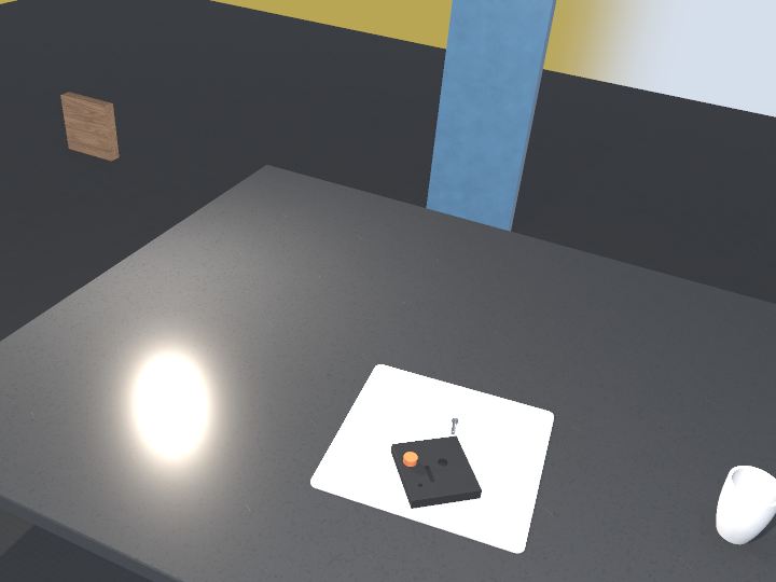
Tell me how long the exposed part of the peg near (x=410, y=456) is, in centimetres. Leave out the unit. 0.9
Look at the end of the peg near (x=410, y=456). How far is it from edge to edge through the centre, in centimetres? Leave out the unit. 2.0
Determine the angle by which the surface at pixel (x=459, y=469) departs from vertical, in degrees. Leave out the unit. 90
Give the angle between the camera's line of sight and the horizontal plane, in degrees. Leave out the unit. 33
